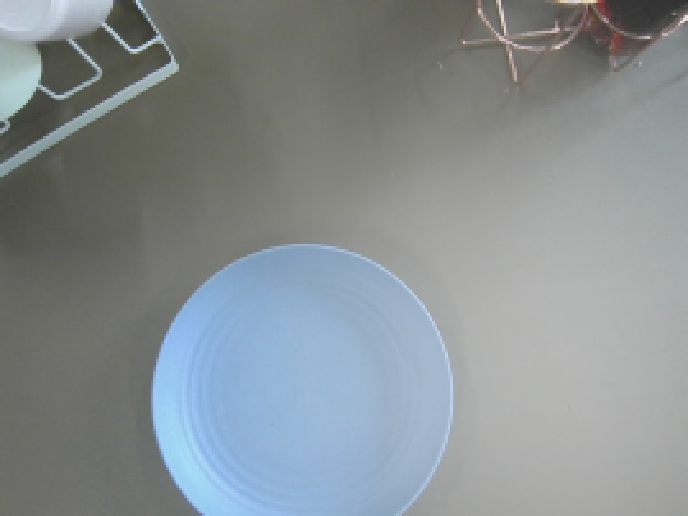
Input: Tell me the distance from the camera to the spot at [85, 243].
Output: 409mm.
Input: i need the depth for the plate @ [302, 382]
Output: 398mm.
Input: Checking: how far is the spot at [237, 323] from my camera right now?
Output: 400mm.
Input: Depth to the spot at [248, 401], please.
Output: 395mm.
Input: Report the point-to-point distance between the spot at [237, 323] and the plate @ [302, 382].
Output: 70mm.
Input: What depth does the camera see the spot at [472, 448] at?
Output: 397mm.
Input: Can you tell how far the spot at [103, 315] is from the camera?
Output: 403mm.
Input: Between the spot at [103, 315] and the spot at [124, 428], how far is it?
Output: 91mm.
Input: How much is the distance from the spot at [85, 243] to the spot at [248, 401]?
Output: 186mm.
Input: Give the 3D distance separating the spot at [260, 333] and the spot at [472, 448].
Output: 192mm.
